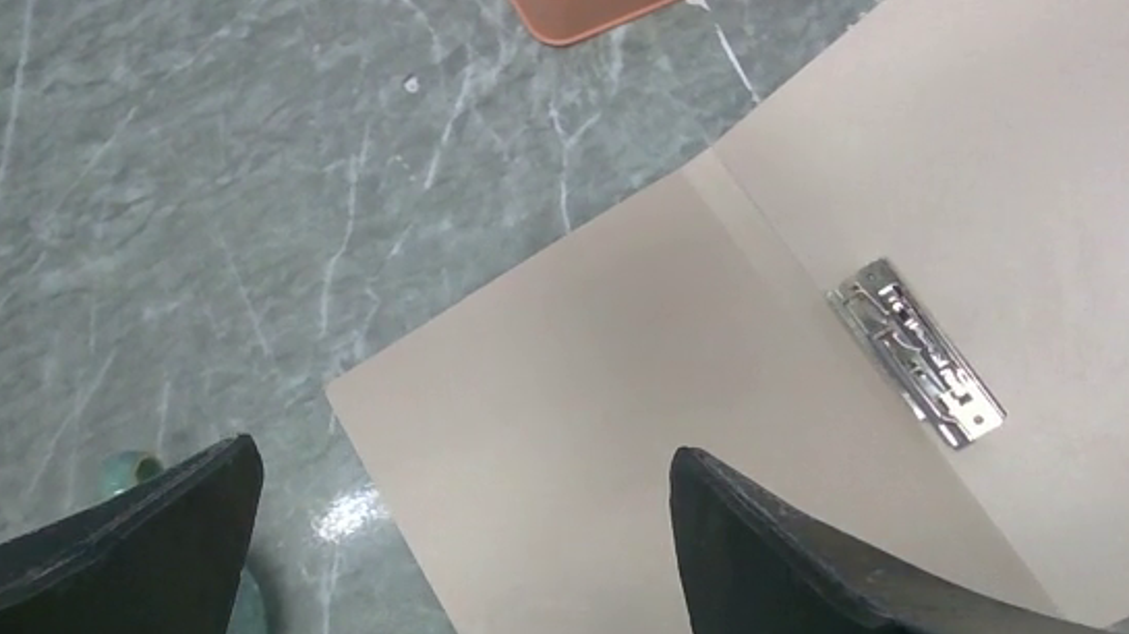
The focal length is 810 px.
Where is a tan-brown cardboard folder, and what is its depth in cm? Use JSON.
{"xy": [539, 365], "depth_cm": 44.0}
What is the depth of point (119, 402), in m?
0.461
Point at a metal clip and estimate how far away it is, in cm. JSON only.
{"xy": [875, 303], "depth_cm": 42.7}
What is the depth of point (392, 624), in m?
0.419
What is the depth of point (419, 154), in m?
0.475
